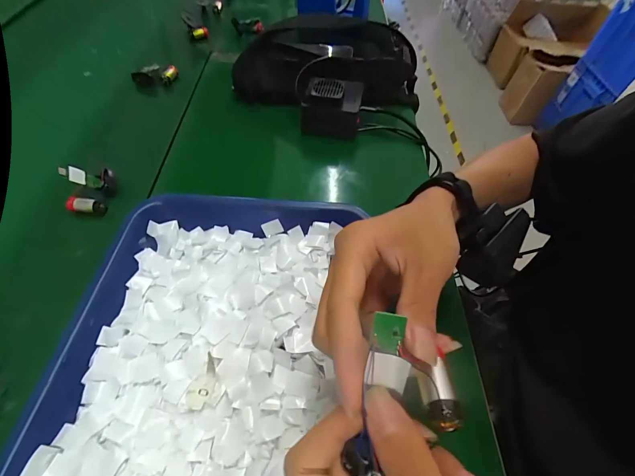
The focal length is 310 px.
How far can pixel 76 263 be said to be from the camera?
0.33 m

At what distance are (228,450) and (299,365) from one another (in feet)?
0.24

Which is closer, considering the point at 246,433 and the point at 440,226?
the point at 440,226

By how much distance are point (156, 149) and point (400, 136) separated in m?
0.43

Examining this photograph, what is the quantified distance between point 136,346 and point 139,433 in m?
0.07

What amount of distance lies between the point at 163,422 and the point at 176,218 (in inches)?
7.54

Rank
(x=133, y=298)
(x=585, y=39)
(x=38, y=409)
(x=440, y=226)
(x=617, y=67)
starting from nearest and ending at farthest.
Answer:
(x=440, y=226) < (x=38, y=409) < (x=133, y=298) < (x=617, y=67) < (x=585, y=39)

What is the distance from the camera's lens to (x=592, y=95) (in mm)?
1375

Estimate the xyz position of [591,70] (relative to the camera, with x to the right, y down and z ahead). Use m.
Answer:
(1.218, -0.745, 1.391)

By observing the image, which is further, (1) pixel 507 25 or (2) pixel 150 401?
(1) pixel 507 25

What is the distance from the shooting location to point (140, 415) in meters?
0.23

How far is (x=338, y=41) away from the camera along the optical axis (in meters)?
0.48

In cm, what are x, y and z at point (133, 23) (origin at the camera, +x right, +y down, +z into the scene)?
(-59.4, -69.6, 101.7)

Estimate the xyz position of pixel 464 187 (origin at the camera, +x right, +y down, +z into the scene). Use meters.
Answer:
(0.112, -0.038, 0.237)

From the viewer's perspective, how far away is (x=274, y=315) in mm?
271

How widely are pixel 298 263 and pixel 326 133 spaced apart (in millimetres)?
217

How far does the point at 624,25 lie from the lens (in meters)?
1.25

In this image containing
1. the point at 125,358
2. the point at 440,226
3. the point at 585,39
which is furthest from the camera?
the point at 585,39

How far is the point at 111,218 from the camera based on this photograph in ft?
1.21

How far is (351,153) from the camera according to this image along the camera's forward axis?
0.47m

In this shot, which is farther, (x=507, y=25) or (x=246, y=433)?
(x=507, y=25)

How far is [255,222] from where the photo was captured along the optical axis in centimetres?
33.2

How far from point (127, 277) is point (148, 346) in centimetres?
7.2
